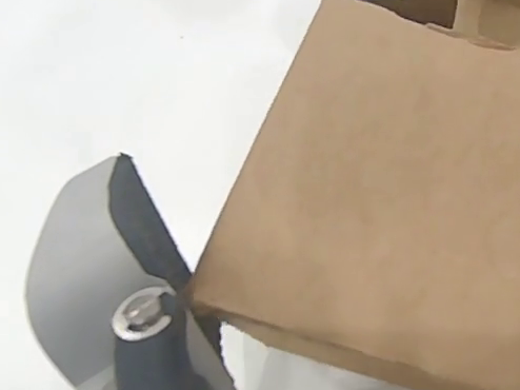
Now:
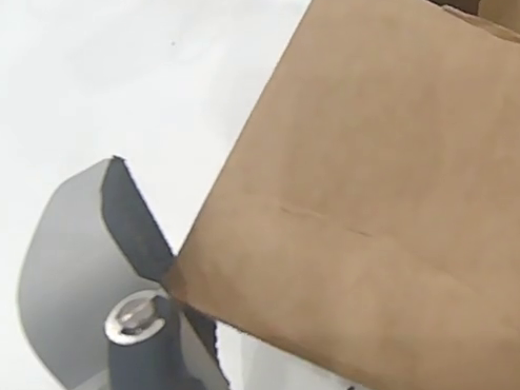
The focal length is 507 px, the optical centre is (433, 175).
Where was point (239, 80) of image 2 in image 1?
[245, 75]
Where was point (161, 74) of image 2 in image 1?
[167, 68]
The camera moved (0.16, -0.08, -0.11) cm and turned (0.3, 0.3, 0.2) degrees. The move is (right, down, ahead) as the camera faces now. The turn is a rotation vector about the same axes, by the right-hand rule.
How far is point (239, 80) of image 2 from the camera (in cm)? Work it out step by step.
In image 1: (245, 75)
Lens distortion: small
Corrected for the turn = (245, 75) rotated by (-0.3, -0.3, -0.2) degrees = (242, 78)
Shift in x = 242 − 239 = 3 px, too small to triangulate
Depth by eye ≈ 22.7 cm
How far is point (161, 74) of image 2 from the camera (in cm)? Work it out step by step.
In image 1: (167, 68)
Lens distortion: small
Corrected for the turn = (167, 68) rotated by (-0.3, -0.3, -0.2) degrees = (164, 71)
Shift in x = 164 − 161 = 3 px, too small to triangulate
Depth by eye ≈ 22.6 cm
